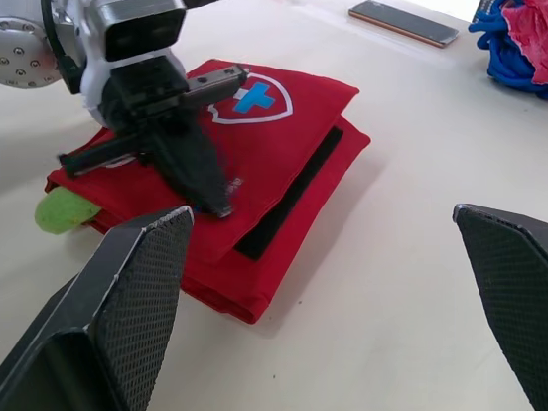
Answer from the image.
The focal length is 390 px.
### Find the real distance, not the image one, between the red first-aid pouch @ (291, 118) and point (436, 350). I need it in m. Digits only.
0.172

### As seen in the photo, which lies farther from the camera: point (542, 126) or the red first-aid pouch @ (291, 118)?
point (542, 126)

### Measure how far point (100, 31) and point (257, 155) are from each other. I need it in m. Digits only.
0.109

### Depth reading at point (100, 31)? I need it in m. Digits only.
0.180

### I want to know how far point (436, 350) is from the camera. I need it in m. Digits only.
0.215

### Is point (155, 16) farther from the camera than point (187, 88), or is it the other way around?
point (187, 88)

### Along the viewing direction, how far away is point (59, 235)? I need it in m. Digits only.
0.255

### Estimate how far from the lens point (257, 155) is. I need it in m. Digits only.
0.244

